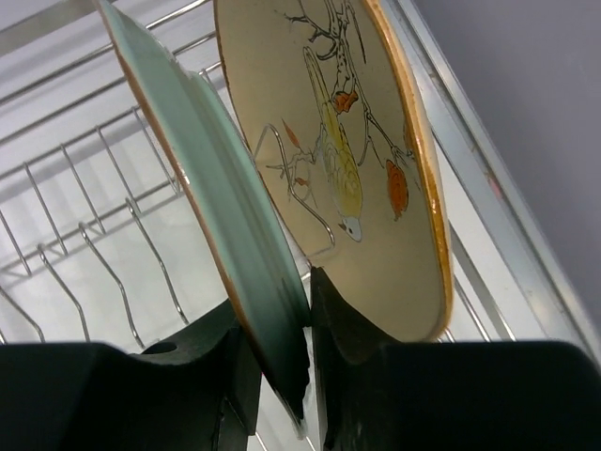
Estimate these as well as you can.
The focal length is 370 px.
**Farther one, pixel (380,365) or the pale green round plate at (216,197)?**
My answer is the pale green round plate at (216,197).

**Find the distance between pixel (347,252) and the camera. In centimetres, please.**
20.7 centimetres or so.

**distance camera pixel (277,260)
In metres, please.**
Close to 0.109 metres.

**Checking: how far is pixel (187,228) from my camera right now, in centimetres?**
Estimated at 29.7 centimetres.

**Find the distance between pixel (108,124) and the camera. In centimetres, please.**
Maybe 30.0 centimetres.

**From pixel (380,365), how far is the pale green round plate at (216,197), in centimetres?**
That's roughly 6.3 centimetres.

